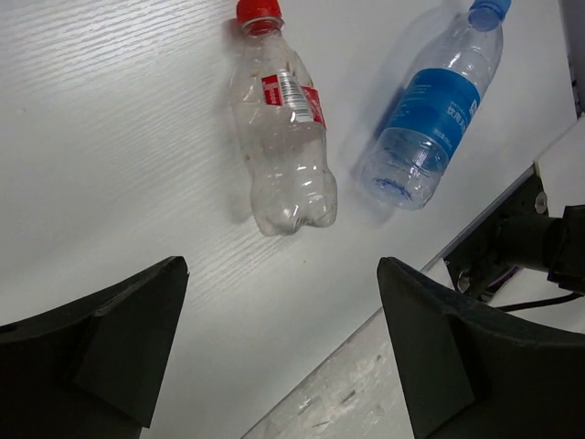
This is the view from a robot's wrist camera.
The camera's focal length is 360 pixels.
| the spot at pixel <99, 347> z distance from camera | 3.4 inches |
| depth reading for the spot at pixel <81, 71> | 8.3 inches |
| measured depth of the table at <136, 136> | 9.1 inches |
| deeper of the spot at pixel <17, 128> and the spot at pixel <251, 422> | The spot at pixel <251, 422> |
| the spot at pixel <390, 289> depth estimate | 5.2 inches |
| more remote of the spot at pixel <455, 195> and the spot at pixel <524, 333> | The spot at pixel <455, 195> |
